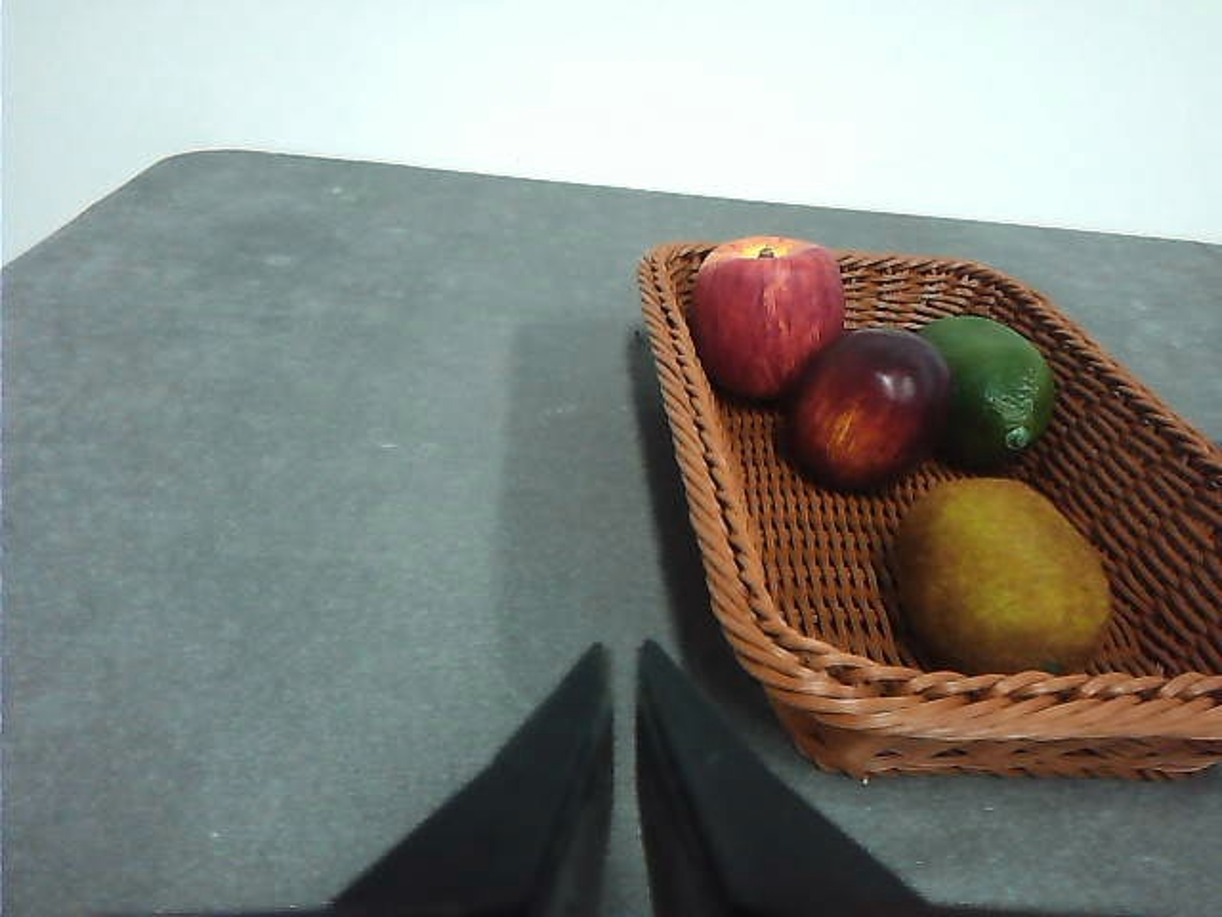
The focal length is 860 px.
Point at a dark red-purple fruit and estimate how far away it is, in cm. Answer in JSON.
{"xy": [869, 402], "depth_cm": 32.4}
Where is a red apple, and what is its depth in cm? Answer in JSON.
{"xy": [764, 312], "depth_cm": 36.4}
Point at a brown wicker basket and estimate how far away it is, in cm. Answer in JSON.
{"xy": [764, 595], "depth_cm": 21.5}
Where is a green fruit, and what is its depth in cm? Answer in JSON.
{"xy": [993, 388], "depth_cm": 34.8}
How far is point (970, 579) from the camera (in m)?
0.254
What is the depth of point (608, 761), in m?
0.111
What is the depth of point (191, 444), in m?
0.347
